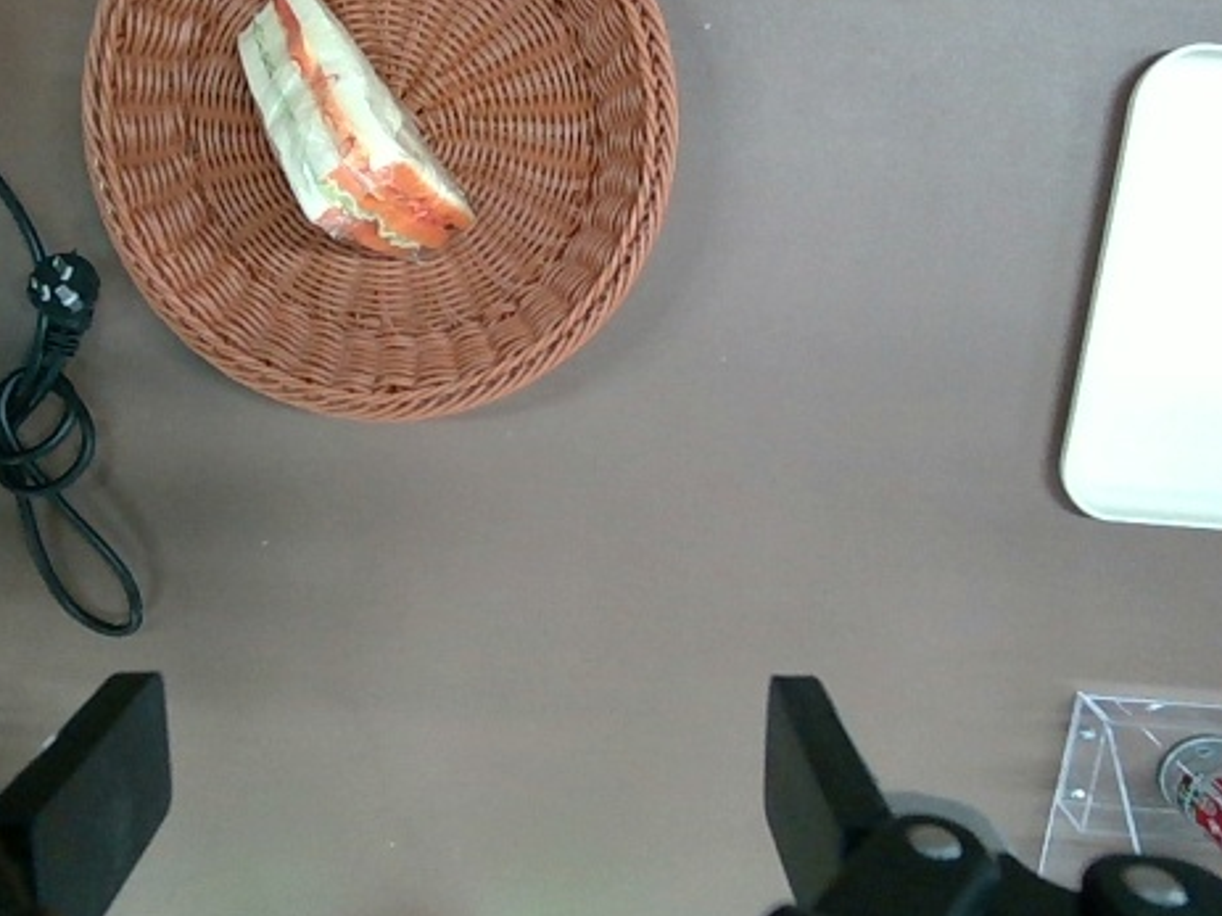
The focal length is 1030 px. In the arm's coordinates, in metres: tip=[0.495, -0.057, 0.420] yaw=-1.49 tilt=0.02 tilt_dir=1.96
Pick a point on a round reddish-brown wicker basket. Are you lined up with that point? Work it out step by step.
Round reddish-brown wicker basket: at (545, 223)
Spot straight below the gripper: (536, 345)
Gap right in the picture ≈ 0.005 m
Gap up in the picture ≈ 0.061 m
Picture right, in the arm's axes = (cos(yaw), sin(yaw)) = (cos(-1.49), sin(-1.49)) = (0.081, -0.997)
Picture up, in the arm's axes = (-sin(yaw), cos(yaw)) = (0.997, 0.081)
Move = gap right × picture right + gap up × picture up = 0.005 × (0.081, -0.997) + 0.061 × (0.997, 0.081) = (0.061, 0.000) m
Target = tip + move = (0.495, -0.057) + (0.061, 0.000) = (0.556, -0.057) m
Distance to move = √(0.061² + 0.000²) = 0.061 m
Lined up (within 0.02 m)? 0.061 ≥ 0.02, so no
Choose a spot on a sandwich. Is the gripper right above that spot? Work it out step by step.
Sandwich: at (354, 120)
Spot straight below the gripper: (536, 345)
Gap right in the picture ≈ -0.075 m
Gap up in the picture ≈ 0.109 m
Picture right, in the arm's axes = (cos(yaw), sin(yaw)) = (cos(-1.49), sin(-1.49)) = (0.081, -0.997)
Picture up, in the arm's axes = (-sin(yaw), cos(yaw)) = (0.997, 0.081)
Move = gap right × picture right + gap up × picture up = -0.075 × (0.081, -0.997) + 0.109 × (0.997, 0.081) = (0.103, 0.084) m
Target = tip + move = (0.495, -0.057) + (0.103, 0.084) = (0.598, 0.027) m
Distance to move = √(0.103² + 0.084²) = 0.133 m
Lined up (within 0.02 m)? 0.133 ≥ 0.02, so no
